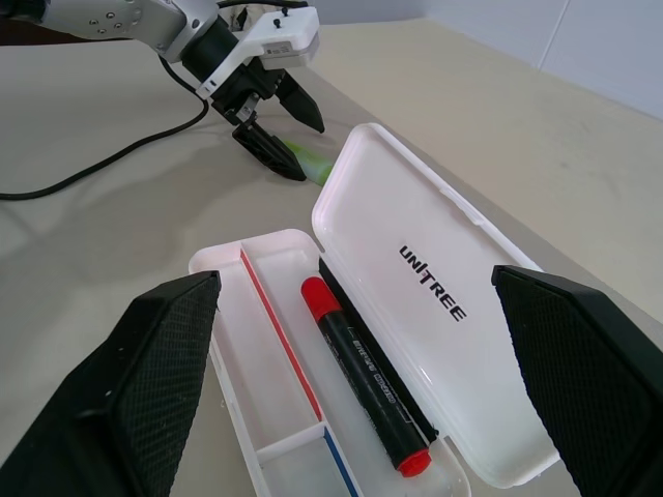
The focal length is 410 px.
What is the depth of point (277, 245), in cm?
28.7
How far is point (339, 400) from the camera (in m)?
0.221
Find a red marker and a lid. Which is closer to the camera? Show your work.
Red marker: at (395, 427), depth ≈ 19.9 cm
Lid: at (412, 253), depth ≈ 22.4 cm
Comparison: 19.9 < 22.4
Closer to the camera: red marker
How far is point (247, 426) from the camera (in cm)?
21.0
